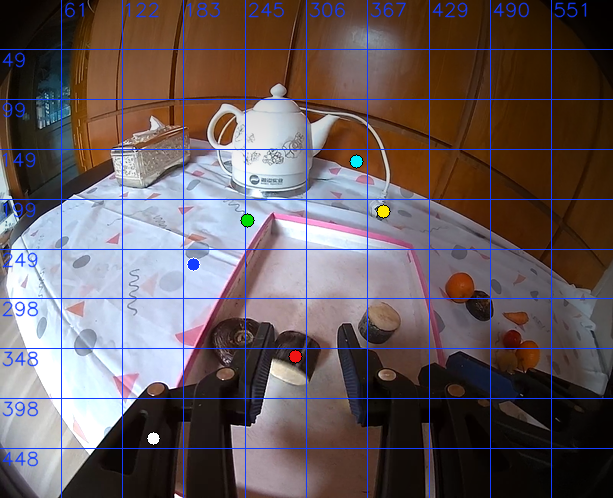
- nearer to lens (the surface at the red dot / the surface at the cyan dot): the surface at the red dot
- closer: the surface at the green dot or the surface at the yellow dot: the surface at the green dot
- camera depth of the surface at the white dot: 0.043 metres
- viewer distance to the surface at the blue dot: 0.243 metres
